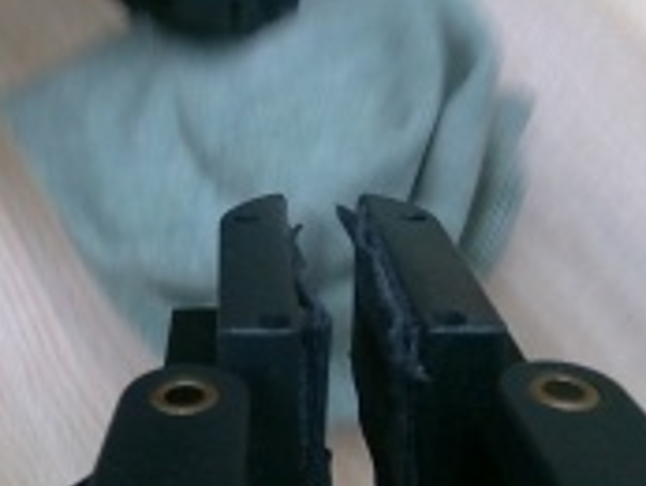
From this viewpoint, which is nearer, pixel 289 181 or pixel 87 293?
pixel 289 181

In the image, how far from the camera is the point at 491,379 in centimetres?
6.8

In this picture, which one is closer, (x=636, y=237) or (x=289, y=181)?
(x=289, y=181)

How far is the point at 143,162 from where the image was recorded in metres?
0.130

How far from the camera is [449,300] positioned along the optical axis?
71mm

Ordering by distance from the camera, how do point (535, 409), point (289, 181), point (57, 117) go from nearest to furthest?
point (535, 409) < point (289, 181) < point (57, 117)

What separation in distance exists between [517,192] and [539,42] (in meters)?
0.032

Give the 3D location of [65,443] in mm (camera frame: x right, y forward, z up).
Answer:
(-47, 145, -36)

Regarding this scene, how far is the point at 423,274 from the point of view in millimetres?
75

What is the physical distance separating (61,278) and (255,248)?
0.274 ft

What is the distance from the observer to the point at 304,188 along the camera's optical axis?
119mm

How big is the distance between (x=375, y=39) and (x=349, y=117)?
0.044ft

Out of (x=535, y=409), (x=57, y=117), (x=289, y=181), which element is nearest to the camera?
(x=535, y=409)

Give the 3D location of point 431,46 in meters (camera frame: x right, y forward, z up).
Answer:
(0.015, 0.118, 0.028)

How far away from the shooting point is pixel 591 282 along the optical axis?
0.149m

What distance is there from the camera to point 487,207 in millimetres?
151

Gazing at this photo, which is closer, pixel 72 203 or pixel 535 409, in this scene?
pixel 535 409

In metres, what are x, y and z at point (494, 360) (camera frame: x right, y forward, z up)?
(0.014, 0.067, -0.009)

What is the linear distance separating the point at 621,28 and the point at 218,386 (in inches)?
5.18

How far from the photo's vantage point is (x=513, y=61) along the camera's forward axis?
162 millimetres

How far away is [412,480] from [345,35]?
0.076m

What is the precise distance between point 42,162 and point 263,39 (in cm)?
4.4

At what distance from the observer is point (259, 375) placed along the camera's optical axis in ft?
0.221
